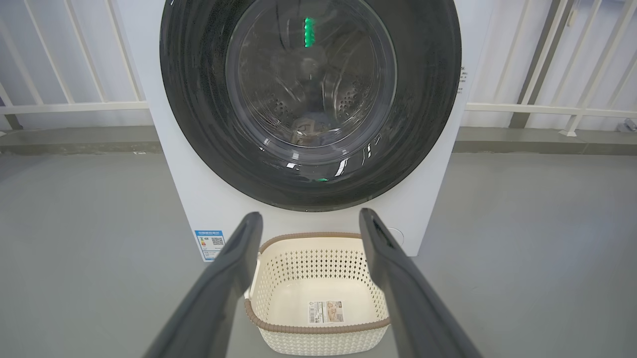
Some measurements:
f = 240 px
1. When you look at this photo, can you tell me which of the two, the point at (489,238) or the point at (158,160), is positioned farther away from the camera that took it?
point at (158,160)
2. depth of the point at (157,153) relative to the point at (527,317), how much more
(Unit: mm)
620
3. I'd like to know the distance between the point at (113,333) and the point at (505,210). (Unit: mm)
1157
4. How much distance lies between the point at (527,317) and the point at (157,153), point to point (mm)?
1410
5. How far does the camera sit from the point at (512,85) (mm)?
1214
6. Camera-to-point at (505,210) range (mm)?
839
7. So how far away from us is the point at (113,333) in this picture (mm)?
477
